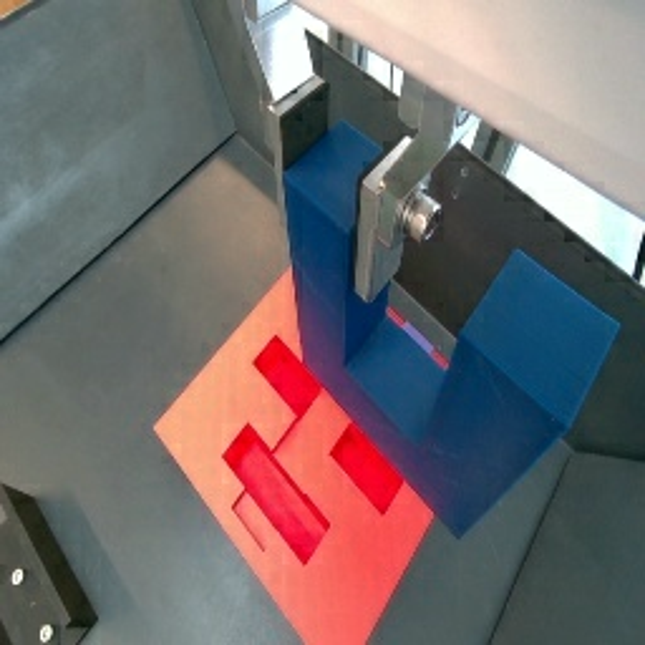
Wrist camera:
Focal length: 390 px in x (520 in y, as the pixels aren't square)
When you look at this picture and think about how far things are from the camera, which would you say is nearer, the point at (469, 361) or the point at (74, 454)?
The nearer one is the point at (469, 361).
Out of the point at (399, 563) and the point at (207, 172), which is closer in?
It's the point at (399, 563).
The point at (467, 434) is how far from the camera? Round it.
Roughly 13cm.
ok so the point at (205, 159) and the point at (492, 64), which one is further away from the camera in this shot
The point at (205, 159), I'd say.
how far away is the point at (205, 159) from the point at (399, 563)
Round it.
The distance is about 47cm.
